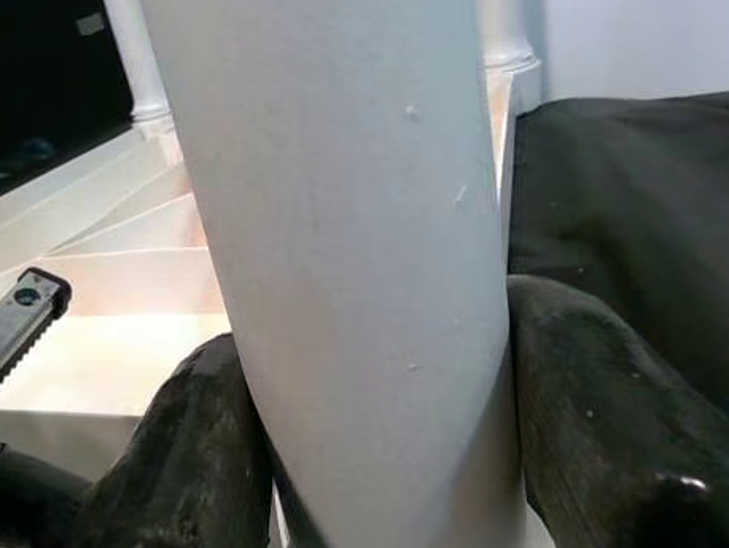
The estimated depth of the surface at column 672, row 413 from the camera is 2.5 inches.
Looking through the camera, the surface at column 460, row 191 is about 2.7 inches away.
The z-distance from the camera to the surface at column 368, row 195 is 2.5 inches.
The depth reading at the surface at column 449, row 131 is 2.6 inches.
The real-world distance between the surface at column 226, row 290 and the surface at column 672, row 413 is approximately 1.9 inches.
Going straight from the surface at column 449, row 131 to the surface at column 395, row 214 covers 0.4 inches.
